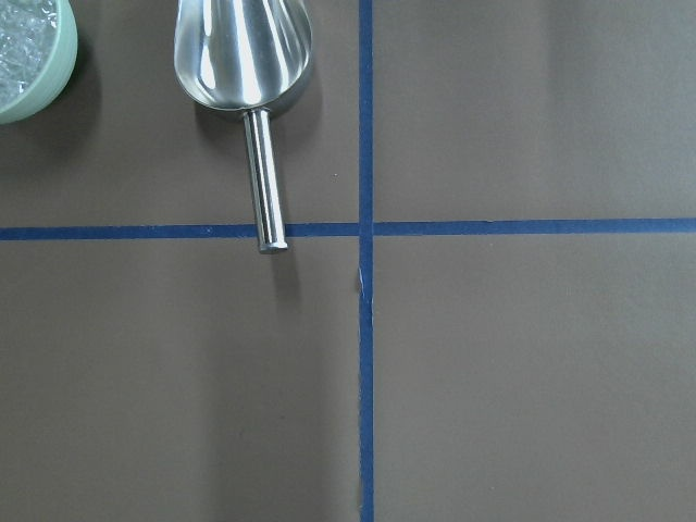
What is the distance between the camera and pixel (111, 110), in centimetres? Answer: Around 38.8 centimetres.
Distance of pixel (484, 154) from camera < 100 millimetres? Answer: No.
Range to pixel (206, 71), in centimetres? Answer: I'd say 35.5 centimetres.
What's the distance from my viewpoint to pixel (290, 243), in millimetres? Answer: Somewhere near 376 millimetres.
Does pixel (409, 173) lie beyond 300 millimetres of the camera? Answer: Yes.
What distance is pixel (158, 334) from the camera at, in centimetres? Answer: It's about 38.1 centimetres away.
